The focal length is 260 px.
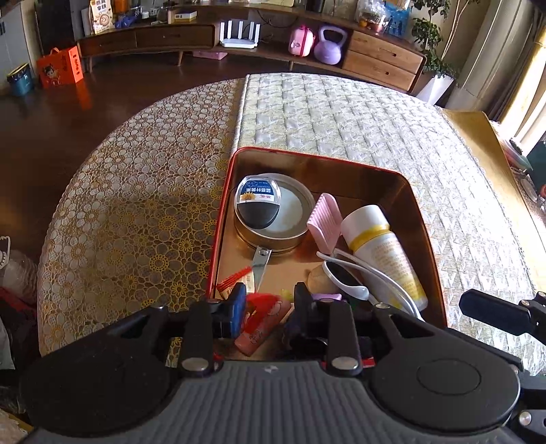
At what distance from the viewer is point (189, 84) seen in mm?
1328

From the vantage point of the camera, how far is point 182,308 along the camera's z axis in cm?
20.7

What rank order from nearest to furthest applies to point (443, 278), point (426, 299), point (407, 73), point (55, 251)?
point (426, 299) < point (55, 251) < point (443, 278) < point (407, 73)

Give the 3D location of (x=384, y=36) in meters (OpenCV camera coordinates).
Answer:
(0.747, -1.246, 1.190)

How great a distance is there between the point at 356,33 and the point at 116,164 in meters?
1.567

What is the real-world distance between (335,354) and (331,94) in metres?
0.494

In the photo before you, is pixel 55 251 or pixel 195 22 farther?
pixel 195 22

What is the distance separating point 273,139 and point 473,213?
1.153ft

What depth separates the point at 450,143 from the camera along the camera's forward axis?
0.446m

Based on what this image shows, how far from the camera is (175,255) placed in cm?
23.3

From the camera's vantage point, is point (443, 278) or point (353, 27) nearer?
point (443, 278)

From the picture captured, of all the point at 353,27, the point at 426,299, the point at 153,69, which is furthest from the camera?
the point at 153,69

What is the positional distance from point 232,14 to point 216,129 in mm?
1556

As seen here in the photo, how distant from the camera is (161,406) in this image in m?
0.041

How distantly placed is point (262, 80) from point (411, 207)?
369mm

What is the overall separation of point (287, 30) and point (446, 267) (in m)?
1.870

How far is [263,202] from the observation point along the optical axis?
8.60 inches

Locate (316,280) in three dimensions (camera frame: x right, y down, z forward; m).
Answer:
(0.037, 0.042, 0.201)

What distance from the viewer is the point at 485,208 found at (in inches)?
13.58

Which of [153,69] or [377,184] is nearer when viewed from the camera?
[377,184]

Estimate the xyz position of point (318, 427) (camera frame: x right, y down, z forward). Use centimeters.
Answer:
(1.0, 3.9, 3.9)

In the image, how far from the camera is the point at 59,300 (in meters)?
0.184

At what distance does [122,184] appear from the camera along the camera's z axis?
0.271 meters
